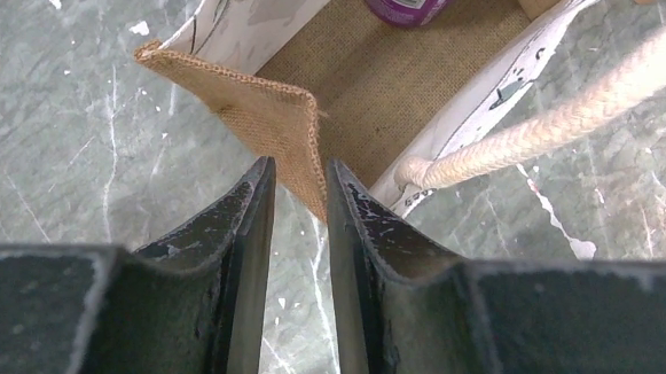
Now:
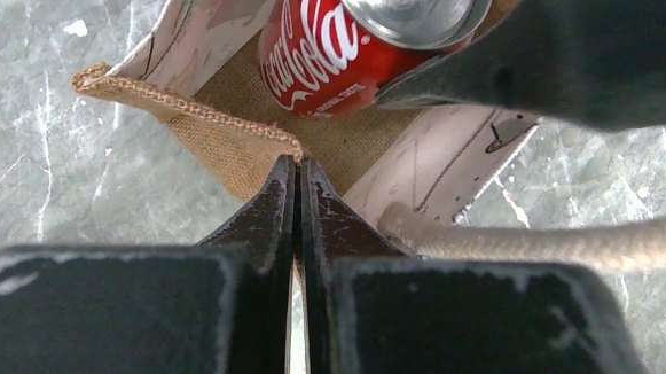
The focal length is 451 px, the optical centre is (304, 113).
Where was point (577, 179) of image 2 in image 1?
[603, 171]
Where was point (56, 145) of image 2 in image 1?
[121, 129]
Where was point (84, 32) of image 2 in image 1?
[146, 32]
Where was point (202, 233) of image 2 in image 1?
hidden
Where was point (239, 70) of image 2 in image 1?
[279, 64]
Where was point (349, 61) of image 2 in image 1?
moved
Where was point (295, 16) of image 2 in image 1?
moved
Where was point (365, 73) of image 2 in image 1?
moved
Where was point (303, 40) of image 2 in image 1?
moved
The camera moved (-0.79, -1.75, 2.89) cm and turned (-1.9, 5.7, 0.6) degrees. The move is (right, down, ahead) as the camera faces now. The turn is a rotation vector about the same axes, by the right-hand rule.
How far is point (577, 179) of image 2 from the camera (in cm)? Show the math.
In image 1: (603, 171)
Lens distortion: small
With the camera's turn undone = (603, 171) rotated by (1.9, -5.7, -0.6) degrees = (542, 150)
Shift in x = 542 - 577 = -35 px
Pixels from centre = 542 - 304 = 238 px
Depth = (focal length × move right - pixels from centre × move ahead) / shift = (451 × (-0.79) - 238 × 2.89) / (-35) = (-356.29 - 687.82) / (-35) = -1044.11 / (-35) = 29.8 cm
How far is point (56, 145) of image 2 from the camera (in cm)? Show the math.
In image 1: (121, 129)
Lens distortion: small
With the camera's turn undone = (121, 129) rotated by (1.9, -5.7, -0.6) degrees = (67, 117)
Shift in y = 117 - 145 = -28 px
Pixels from centre = 117 - 113 = 4 px
Depth = (focal length × move down - pixels from centre × move ahead) / shift = (451 × (-1.75) - 4 × 2.89) / (-28) = (-789.25 - 11.56) / (-28) = -800.81 / (-28) = 28.6 cm
